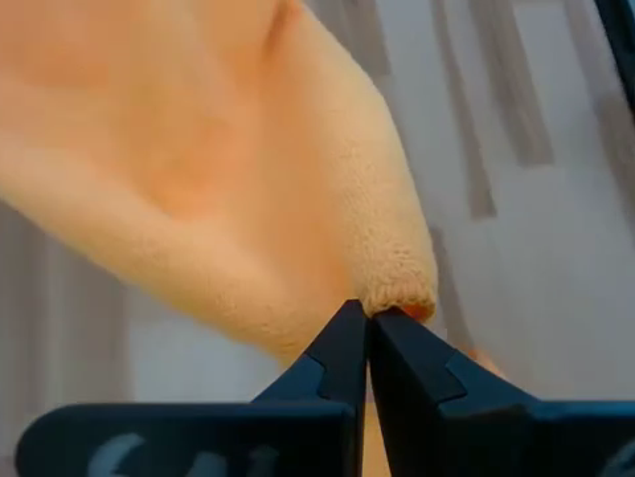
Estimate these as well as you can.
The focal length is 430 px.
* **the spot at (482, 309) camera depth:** 24cm
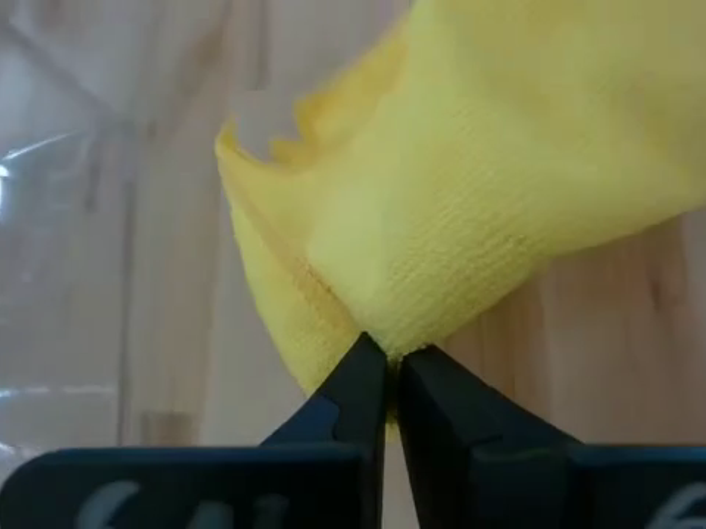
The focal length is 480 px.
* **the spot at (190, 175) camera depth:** 22cm
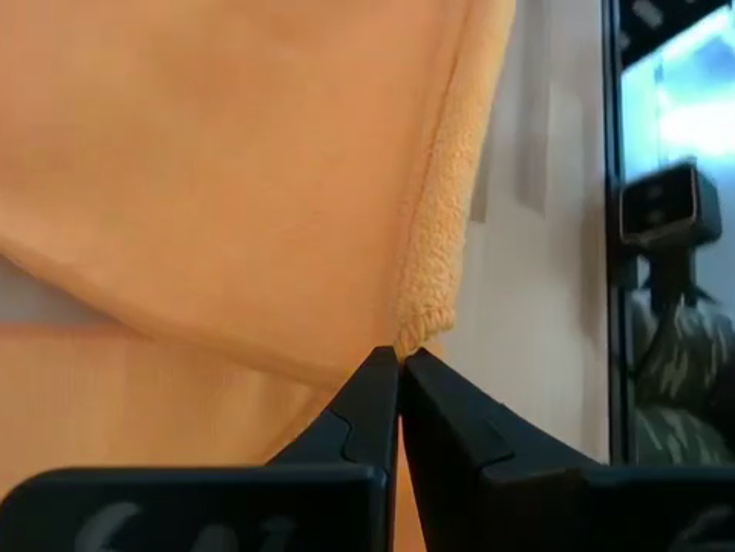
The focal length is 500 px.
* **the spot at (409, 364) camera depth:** 9cm
